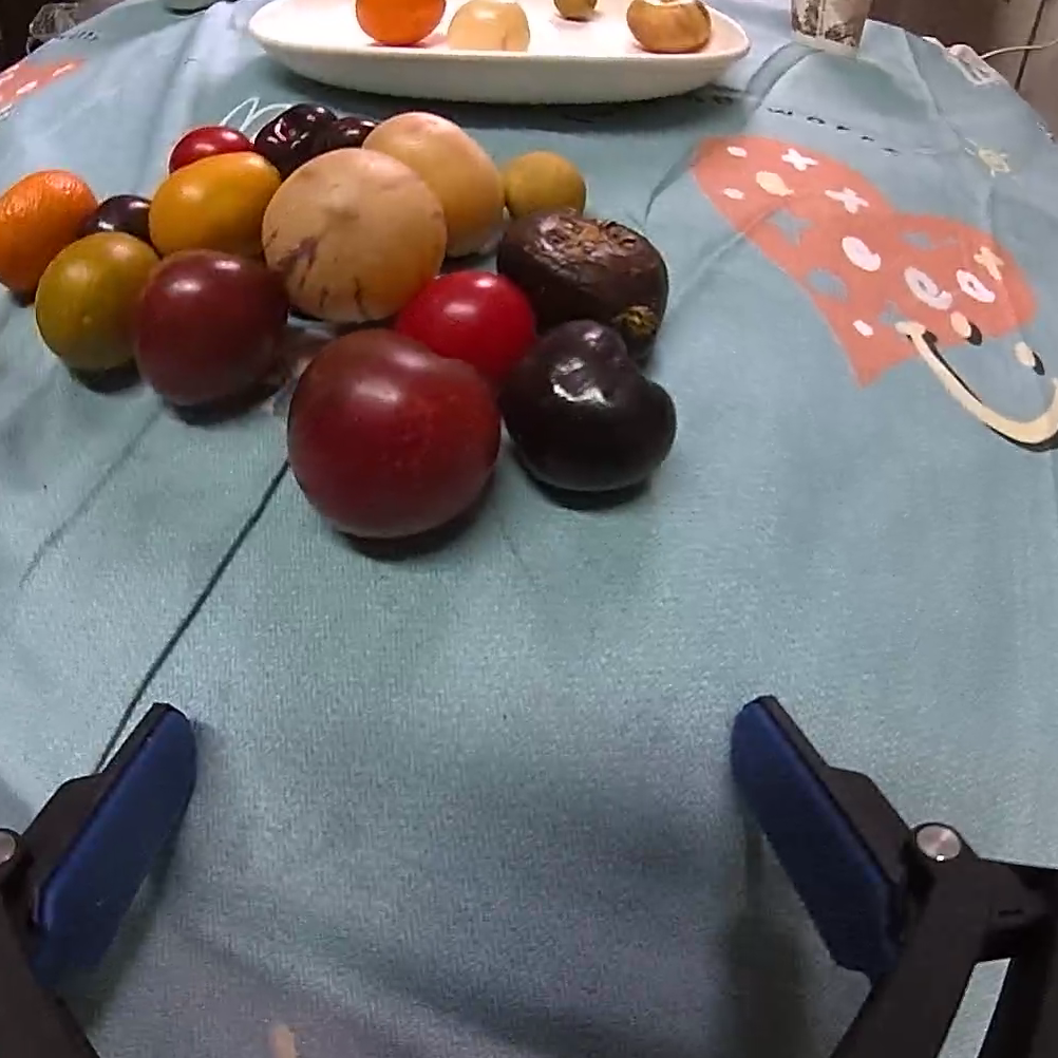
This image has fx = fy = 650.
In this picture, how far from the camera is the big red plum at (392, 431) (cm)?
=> 10.6 centimeters
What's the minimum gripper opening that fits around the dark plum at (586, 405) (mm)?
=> 31 millimeters
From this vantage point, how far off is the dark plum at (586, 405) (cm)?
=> 12.0 centimeters
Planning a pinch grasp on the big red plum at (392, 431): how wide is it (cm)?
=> 3.9 centimeters
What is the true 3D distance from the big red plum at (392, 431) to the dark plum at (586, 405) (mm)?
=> 38 millimeters
